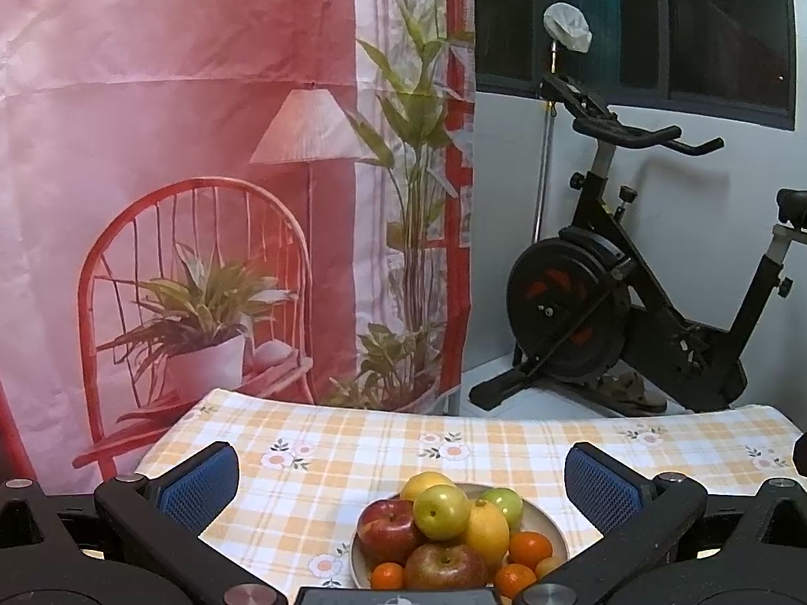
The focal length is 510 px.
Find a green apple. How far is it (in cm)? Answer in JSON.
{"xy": [442, 509], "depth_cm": 38.5}
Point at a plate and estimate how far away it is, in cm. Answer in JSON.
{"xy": [536, 521], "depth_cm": 46.1}
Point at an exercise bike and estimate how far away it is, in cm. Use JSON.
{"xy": [578, 319], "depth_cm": 150.3}
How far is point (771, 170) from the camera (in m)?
1.141
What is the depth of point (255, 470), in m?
0.561
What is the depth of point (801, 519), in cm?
6.7
